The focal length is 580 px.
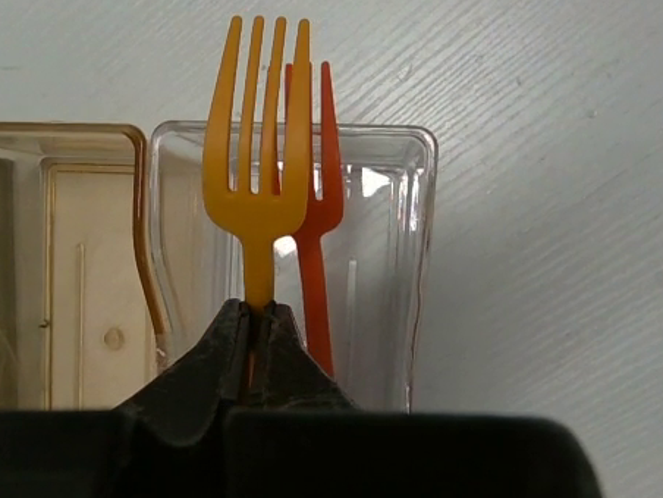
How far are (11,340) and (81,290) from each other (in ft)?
0.11

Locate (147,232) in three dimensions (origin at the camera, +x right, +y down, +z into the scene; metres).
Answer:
(-0.055, -0.005, 0.169)

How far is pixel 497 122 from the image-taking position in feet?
0.70

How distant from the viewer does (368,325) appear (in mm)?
223

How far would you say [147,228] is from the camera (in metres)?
0.17

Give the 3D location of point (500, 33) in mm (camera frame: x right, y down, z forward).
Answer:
(61, -78, 213)

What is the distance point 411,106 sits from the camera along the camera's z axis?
21.7 centimetres

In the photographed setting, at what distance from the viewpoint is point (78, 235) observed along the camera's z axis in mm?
234

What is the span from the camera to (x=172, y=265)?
187 mm

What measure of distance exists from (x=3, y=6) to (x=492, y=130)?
205 millimetres

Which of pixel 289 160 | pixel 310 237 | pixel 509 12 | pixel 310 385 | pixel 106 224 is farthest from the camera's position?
pixel 106 224

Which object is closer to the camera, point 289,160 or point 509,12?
point 289,160

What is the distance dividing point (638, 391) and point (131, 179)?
20.8 cm

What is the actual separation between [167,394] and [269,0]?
17.9cm

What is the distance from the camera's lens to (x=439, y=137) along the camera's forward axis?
217 millimetres

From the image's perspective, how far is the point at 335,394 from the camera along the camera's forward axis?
0.09 meters

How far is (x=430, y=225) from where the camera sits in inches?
8.63

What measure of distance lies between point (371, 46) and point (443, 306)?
0.331ft

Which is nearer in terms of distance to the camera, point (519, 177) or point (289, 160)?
point (289, 160)

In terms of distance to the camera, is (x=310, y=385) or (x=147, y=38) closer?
(x=310, y=385)

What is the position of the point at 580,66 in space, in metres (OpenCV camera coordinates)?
(0.088, -0.064, 0.211)

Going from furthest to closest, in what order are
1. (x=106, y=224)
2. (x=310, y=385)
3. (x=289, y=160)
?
(x=106, y=224)
(x=289, y=160)
(x=310, y=385)
